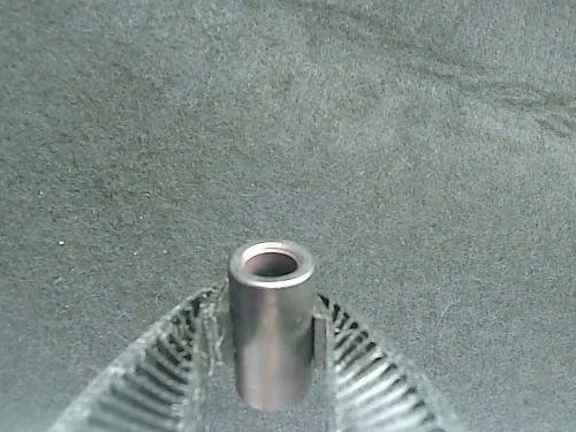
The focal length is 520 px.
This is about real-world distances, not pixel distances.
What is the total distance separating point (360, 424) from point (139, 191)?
0.110m

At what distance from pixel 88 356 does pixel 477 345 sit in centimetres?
14.2

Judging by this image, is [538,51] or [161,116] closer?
[161,116]

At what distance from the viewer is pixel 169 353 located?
4.01 inches

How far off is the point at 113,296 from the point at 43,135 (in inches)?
2.15

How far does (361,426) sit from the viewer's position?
0.088 meters

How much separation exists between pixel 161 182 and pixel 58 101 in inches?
1.57

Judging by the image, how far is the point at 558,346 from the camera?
0.214 meters

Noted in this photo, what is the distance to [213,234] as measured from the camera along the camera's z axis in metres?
0.176

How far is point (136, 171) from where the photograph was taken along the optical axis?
16.9 cm

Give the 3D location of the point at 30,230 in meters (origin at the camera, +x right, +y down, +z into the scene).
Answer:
(-0.079, 0.005, 0.159)

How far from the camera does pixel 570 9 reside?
0.226 metres

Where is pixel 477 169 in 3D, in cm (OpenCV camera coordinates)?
(7.5, -1.8, 20.8)

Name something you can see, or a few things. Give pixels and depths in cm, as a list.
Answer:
- upright grey sleeve (271, 333): 11.3 cm

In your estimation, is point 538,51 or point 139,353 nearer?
point 139,353

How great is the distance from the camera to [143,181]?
17.0 cm

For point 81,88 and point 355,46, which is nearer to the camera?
point 81,88

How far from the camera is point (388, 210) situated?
19.6cm
